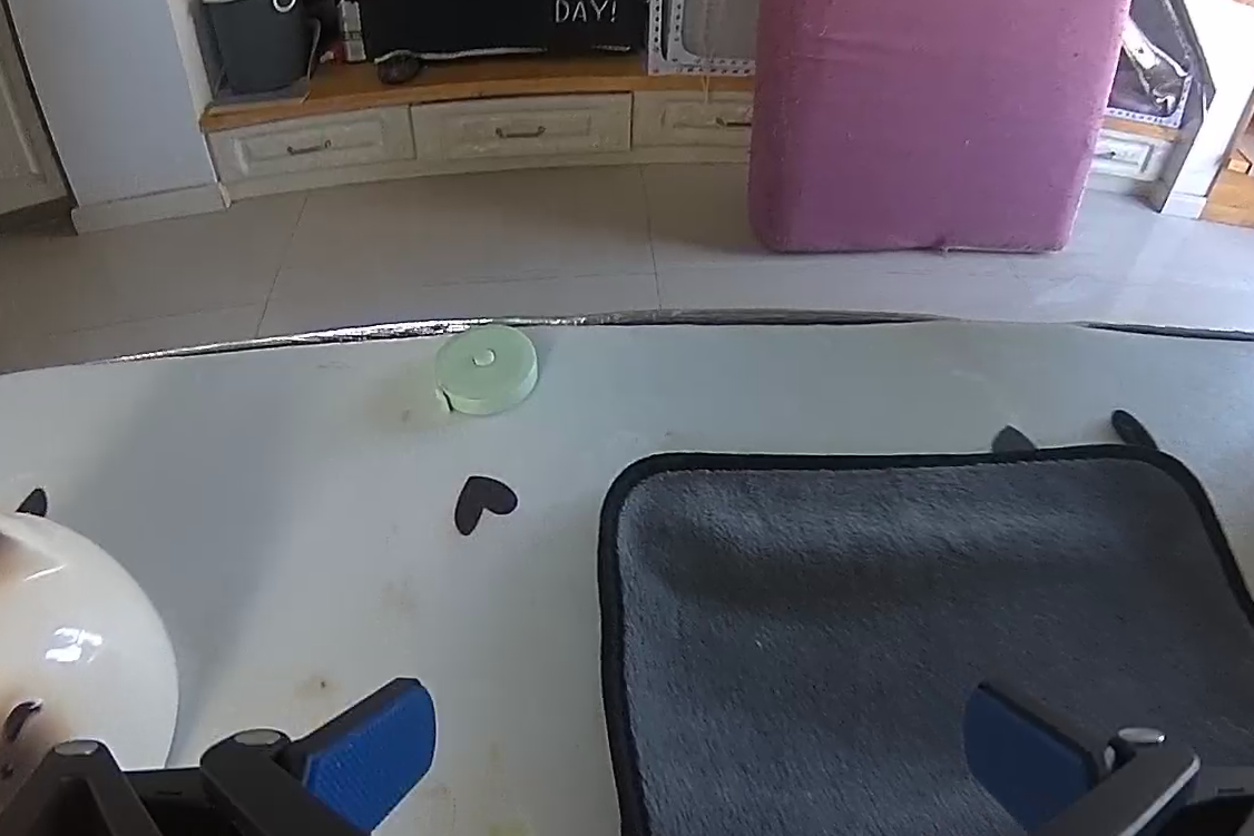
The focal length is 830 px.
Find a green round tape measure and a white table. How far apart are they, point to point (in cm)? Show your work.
Green round tape measure: at (488, 374), depth ≈ 38.7 cm
White table: at (280, 530), depth ≈ 33.9 cm
Gap across the image ≈ 11.4 cm
Depth gap = 38.7 − 33.9 = 4.8 cm
Straight-line distance = √(gap across the image² + depth gap²) = √(11.4² + 4.8²) = 12.4 cm
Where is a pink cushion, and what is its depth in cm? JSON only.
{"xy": [937, 74], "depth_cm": 139.0}
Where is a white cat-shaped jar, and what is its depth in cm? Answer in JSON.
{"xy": [1, 686], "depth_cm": 19.0}
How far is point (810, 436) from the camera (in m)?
0.393
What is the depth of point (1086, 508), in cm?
36.4
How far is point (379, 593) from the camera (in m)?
0.327
